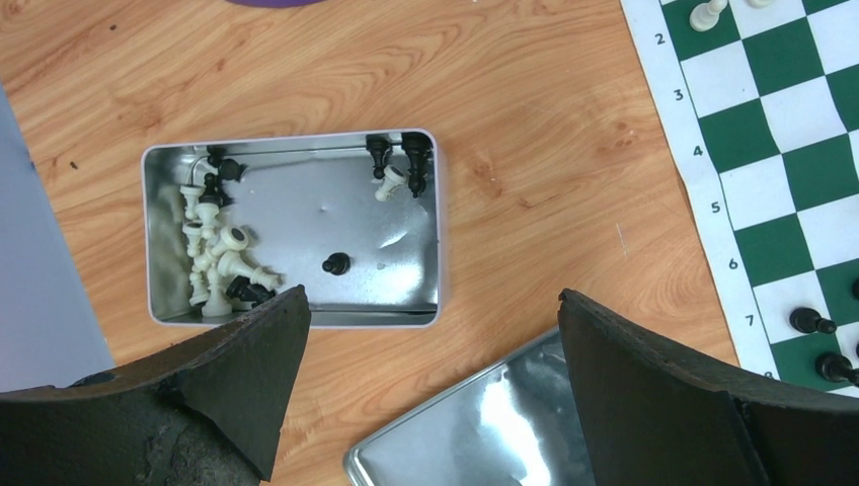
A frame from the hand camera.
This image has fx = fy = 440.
Figure out the distance from the fingertips to the white pawn at (231,265).
A) 0.111m
B) 0.207m
C) 0.384m
Answer:
B
Gripper needs to go left or right to reach the board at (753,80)?
A) right
B) left
Answer:
A
